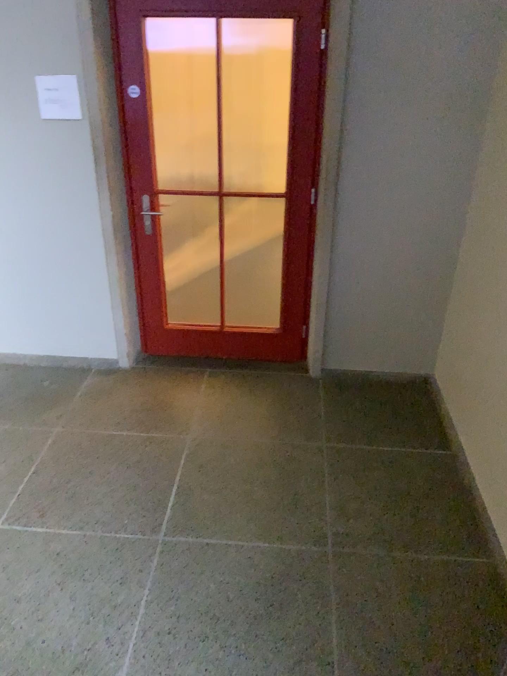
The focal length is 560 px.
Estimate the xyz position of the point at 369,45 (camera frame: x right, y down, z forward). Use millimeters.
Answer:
(557, -1358, 2660)

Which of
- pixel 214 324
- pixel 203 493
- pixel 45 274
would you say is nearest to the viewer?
pixel 203 493

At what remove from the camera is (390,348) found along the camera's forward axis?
3398 mm

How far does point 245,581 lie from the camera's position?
7.30ft

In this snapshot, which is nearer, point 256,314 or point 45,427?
point 45,427

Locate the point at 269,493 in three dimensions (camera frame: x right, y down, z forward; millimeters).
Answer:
(80, 772, 2650)

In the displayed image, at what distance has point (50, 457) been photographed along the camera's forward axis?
2.85 metres

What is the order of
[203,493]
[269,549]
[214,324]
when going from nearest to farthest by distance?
[269,549], [203,493], [214,324]

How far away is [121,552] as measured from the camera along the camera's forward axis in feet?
7.68

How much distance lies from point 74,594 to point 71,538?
283 mm

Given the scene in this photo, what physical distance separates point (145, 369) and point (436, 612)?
218 cm

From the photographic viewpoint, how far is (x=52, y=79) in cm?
283

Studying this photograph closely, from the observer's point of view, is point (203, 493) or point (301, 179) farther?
point (301, 179)

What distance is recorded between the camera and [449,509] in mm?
2561

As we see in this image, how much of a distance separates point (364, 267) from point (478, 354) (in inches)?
33.1

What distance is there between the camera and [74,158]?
3.01m

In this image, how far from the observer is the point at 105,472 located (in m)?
2.75

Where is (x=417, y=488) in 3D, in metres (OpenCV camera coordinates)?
(0.79, 0.76, 2.68)

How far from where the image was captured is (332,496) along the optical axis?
263cm

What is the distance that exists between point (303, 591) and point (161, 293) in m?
2.00

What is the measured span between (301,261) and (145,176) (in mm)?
1033

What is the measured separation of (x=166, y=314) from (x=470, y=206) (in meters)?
1.90
